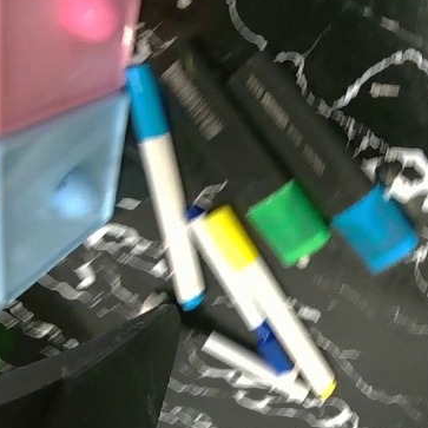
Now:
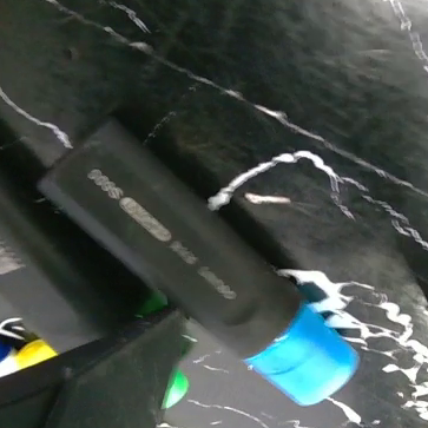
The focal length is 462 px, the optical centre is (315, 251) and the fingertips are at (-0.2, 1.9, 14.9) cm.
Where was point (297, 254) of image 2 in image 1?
[405, 134]
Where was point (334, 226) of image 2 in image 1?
out of view
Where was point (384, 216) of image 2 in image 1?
out of view
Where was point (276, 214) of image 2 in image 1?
[391, 101]
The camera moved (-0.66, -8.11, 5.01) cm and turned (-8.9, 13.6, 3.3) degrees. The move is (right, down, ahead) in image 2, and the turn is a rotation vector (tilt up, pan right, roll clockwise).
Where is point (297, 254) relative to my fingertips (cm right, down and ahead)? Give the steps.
In image 1: (405, 134)
Lens distortion: small
Corrected for the turn = (405, 134) rotated by (8.9, -13.6, -3.3) degrees = (287, 54)
Disparity in y = 54 - 254 = -200 px
Pixels from centre = 54 - 251 = -197 px
Depth = (focal length × move down - pixels from centre × move ahead) / disparity = (462 × (-8.11) - (-197) × 5.01) / (-200) = (-3746.82 - (-986.97)) / (-200) = -2759.85 / (-200) = 13.8 cm
Right of the camera = (x - centre x) × depth / focal length = (297 - 315) × 13.8 / 462 = -0.5 cm
Down from the camera = (y - centre y) × depth / focal length = (254 - 251) × 13.8 / 462 = 0.1 cm
From the fingertips = (right, down, depth) - fingertips = (-0.5, 0.1, 13.8) - (-0.2, 1.9, 14.9) = (-0.3, -1.8, -1.1) cm
Between the fingers? no
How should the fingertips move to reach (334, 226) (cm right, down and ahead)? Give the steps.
In image 1: out of view, so can't triangulate
Depth by eye ≈ 13.3 cm
Right of the camera = (x - centre x) × depth / focal length = (334 - 315) × 13.3 / 462 = 0.5 cm
Down from the camera = (y - centre y) × depth / focal length = (226 - 251) × 13.3 / 462 = -0.7 cm
From the fingertips = (right, down, depth) - fingertips = (0.5, -0.7, 13.3) - (-0.2, 1.9, 14.9) = (0.7, -2.6, -1.6) cm
Between the fingers? no
